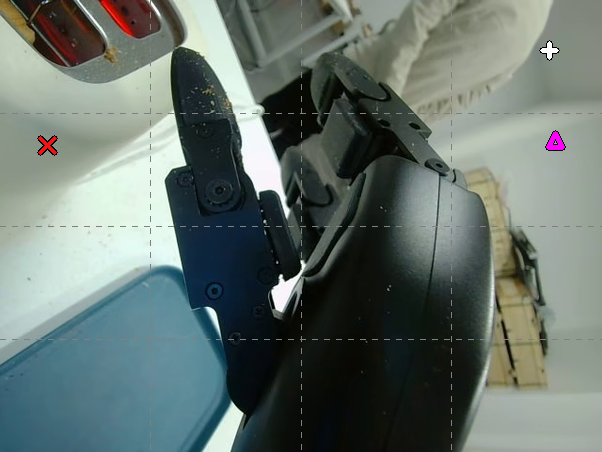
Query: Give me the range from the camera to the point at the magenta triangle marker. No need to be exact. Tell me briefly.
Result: Roughly 2.2 m.
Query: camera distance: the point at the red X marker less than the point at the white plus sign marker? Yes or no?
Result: yes
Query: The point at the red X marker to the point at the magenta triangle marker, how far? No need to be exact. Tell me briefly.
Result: Around 3.1 m, point to point.
